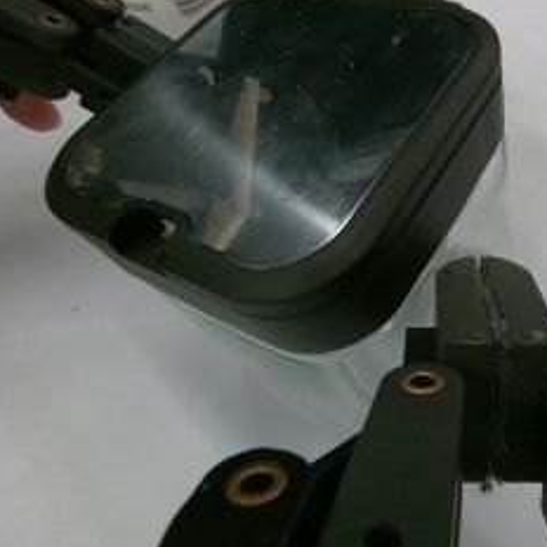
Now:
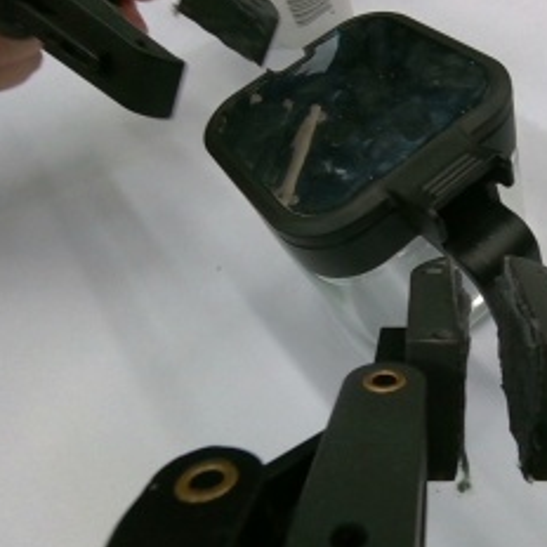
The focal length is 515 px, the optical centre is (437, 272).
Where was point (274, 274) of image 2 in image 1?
[143, 315]
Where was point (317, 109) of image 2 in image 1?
moved
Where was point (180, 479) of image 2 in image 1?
on the gripper
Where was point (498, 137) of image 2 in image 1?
moved
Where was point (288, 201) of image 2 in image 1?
moved
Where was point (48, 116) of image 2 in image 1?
out of view
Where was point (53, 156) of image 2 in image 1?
out of view
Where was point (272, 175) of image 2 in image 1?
moved
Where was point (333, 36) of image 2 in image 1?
moved
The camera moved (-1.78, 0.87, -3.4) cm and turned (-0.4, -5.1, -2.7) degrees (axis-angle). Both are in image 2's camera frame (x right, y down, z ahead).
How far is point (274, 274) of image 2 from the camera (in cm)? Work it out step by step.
In image 1: (143, 315)
Lens distortion: small
Corrected for the turn = (143, 315) rotated by (0.4, 5.1, 2.7) degrees = (200, 297)
Parallax in x = 200 - 274 = -74 px
Pixels from centre = 200 - 437 = -237 px
Depth = (focal length * move right - pixels from centre * move ahead) / parallax = (515 * (-1.78) - (-237) * (-3.4)) / (-74) = (-916.7 - 805.8) / (-74) = -1722.5 / (-74) = 23.3 cm
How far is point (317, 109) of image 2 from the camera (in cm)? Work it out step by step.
In image 1: it moved, so can't triangulate
Depth by eye ~ 14.2 cm
